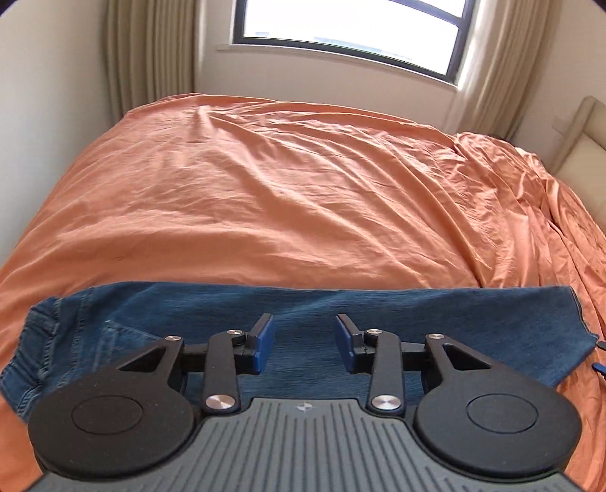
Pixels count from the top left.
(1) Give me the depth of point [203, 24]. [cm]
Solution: Its depth is about 97 cm.
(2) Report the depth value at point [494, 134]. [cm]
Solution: Around 152 cm.
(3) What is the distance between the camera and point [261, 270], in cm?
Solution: About 37 cm.
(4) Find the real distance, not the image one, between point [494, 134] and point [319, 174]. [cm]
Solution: Close to 176 cm.
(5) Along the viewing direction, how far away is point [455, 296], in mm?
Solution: Around 365 mm.
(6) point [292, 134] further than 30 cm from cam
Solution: Yes.
